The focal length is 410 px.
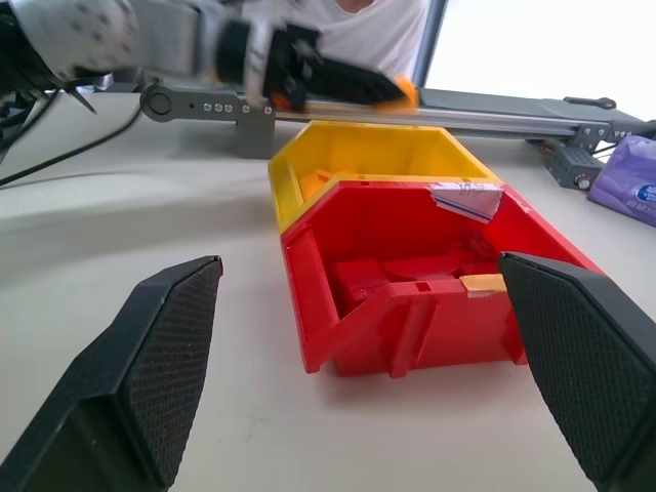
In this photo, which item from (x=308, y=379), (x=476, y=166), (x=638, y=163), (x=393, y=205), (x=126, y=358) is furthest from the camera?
(x=638, y=163)

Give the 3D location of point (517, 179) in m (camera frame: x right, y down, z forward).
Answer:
(0.250, -0.085, 0.522)

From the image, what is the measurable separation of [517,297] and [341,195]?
7.27 inches

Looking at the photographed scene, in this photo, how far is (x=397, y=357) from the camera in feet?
0.719

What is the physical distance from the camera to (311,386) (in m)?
0.229

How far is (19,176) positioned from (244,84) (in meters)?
0.243

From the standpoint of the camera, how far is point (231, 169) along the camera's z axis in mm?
443

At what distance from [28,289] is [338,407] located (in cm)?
21.8

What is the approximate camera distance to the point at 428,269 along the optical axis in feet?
0.936

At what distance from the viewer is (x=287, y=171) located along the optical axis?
358 millimetres

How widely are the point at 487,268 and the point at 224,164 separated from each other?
0.297m

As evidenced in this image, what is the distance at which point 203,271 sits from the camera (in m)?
0.090

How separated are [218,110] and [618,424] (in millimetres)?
438

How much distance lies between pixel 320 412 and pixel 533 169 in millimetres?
490

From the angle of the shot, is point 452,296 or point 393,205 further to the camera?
point 393,205

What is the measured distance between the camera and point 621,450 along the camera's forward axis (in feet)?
0.202

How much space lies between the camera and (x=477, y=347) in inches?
9.47

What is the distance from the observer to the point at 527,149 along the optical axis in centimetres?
62.9

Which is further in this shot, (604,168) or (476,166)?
(604,168)

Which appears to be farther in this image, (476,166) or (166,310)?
(476,166)

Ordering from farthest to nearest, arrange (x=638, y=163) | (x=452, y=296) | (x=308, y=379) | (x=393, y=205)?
(x=638, y=163), (x=393, y=205), (x=308, y=379), (x=452, y=296)

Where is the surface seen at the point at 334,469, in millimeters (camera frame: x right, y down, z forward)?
(5, 109, 196)

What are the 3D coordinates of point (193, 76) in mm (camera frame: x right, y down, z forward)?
(-96, -125, 296)
